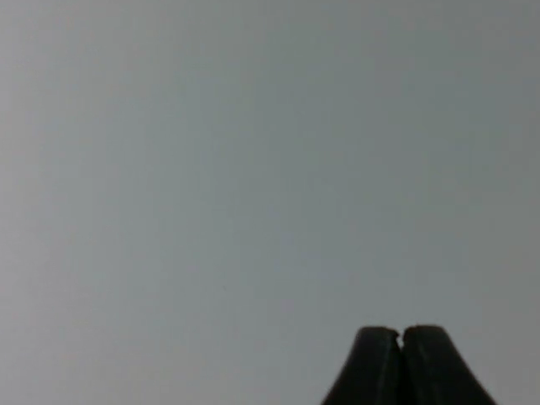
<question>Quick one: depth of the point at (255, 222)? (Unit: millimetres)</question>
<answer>It's 376 millimetres away.</answer>
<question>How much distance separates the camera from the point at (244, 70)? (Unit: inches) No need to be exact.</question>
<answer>I'd estimate 15 inches.</answer>
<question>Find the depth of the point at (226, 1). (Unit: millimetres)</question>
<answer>It's roughly 372 millimetres from the lens.</answer>
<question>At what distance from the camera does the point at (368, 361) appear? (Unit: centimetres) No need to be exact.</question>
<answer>Roughly 10 centimetres.</answer>
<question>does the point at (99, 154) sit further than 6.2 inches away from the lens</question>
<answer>Yes.</answer>
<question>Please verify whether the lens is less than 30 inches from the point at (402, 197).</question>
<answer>Yes.</answer>
